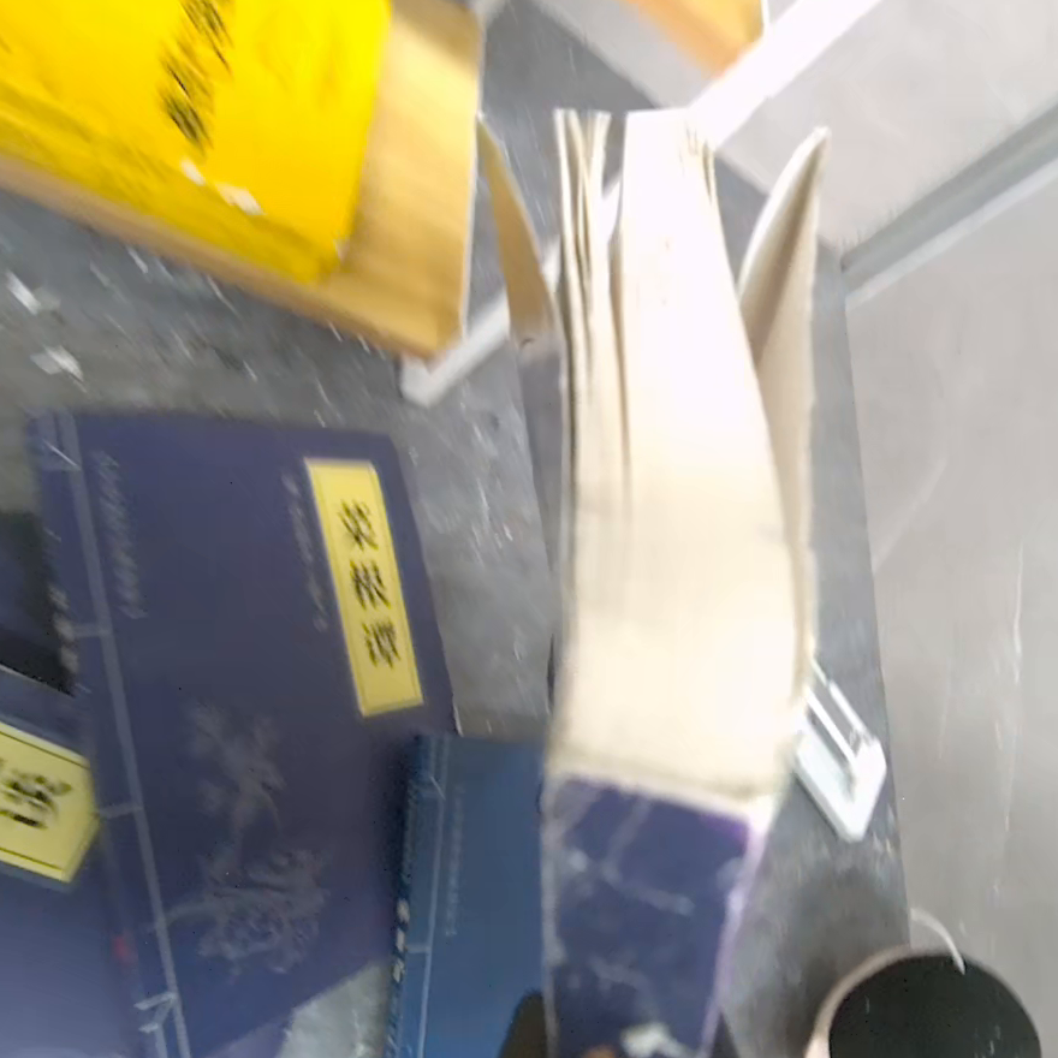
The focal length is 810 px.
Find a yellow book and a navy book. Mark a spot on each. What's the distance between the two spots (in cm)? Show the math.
Yellow book: pixel (119, 12), depth ≈ 26.6 cm
Navy book: pixel (232, 538), depth ≈ 27.7 cm
Gap across the image ≈ 16.4 cm
Depth gap = 27.7 - 26.6 = 1.1 cm
Distance = sqrt(gap across the image^2 + depth gap^2) = sqrt(16.4^2 + 1.1^2) = 16.4 cm
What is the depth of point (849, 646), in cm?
55.6
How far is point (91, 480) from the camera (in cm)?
25.0
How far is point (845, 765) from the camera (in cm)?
49.1
